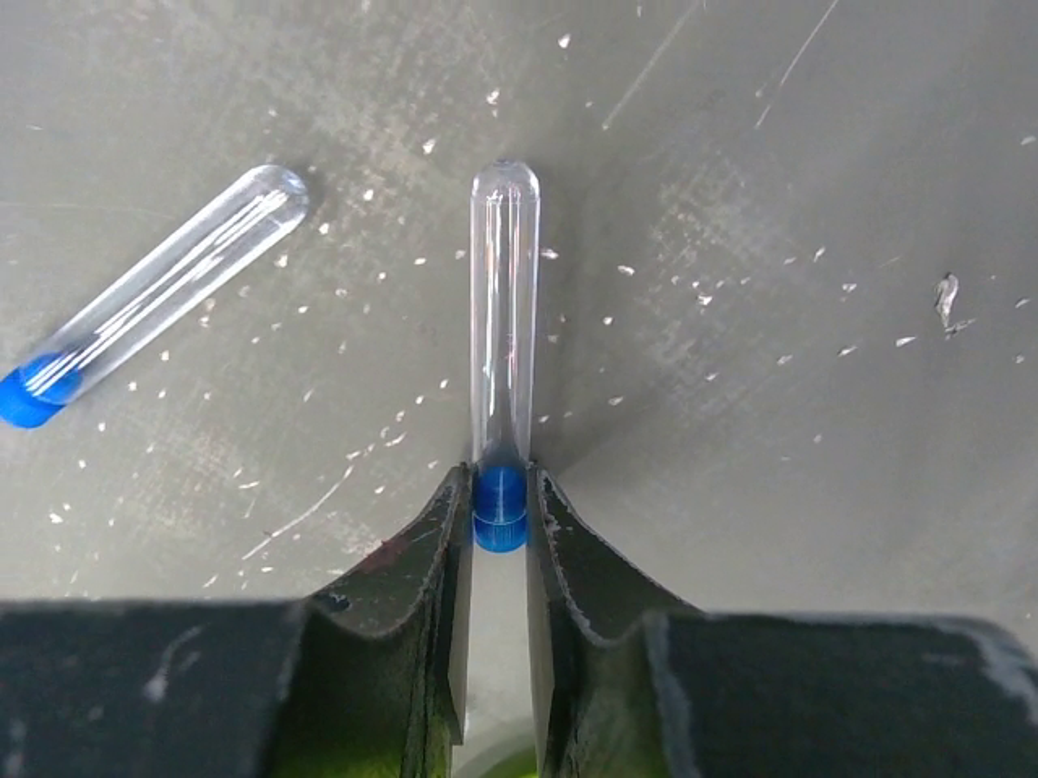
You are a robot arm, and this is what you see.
Q: wondering how long the blue-capped tube at [506, 190] is
No need to be exact.
A: Approx. 9 cm.
Q: The blue-capped tube at [506, 190] and the blue cap at [498, 517]: which of them is farther from the lens?
A: The blue cap.
